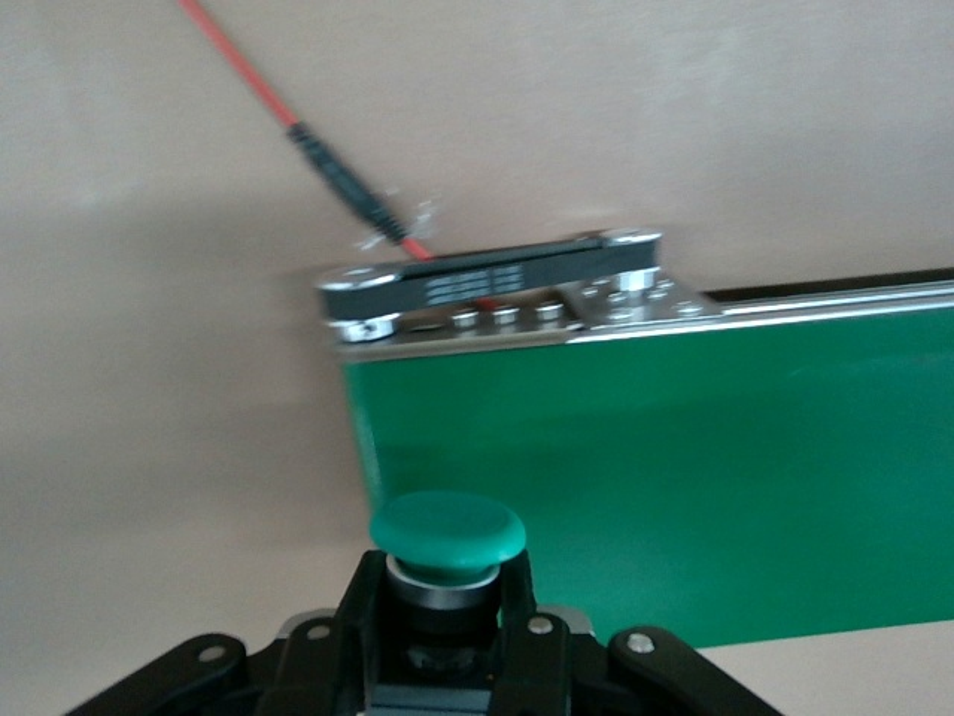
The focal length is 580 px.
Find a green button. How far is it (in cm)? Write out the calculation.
Location: (444, 536)
Endpoints: (371, 536), (525, 536)
Size in pixels = 525 - 371 = 154 px
Physical size ~ 3.9 cm
Distance from the camera = focal length * physical size / size in pixels = 580 * 3.9 / 154 = 14.7 cm
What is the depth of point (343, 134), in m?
0.227
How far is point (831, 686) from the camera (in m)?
0.376
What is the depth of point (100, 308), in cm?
24.7
